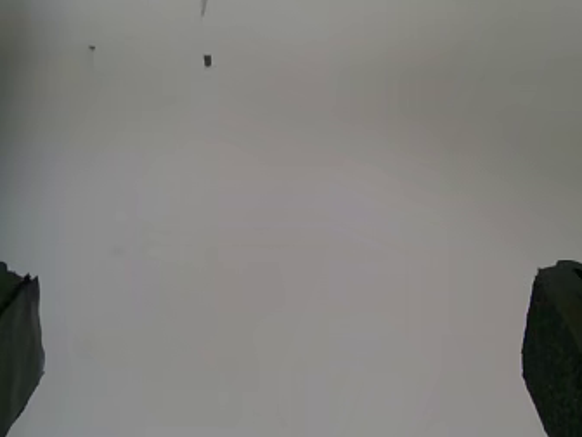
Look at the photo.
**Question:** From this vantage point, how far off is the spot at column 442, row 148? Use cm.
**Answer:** 34.9 centimeters

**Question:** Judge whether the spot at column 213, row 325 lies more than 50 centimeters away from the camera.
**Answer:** no

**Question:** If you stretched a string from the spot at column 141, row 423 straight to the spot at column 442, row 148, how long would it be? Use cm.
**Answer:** 20.0 centimeters

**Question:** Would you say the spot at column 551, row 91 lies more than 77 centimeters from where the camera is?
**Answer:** no

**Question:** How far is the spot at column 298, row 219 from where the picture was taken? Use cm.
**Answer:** 33.5 centimeters

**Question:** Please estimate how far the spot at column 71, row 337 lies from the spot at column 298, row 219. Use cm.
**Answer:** 11.9 centimeters

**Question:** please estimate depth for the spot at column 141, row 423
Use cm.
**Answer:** 31.0 centimeters

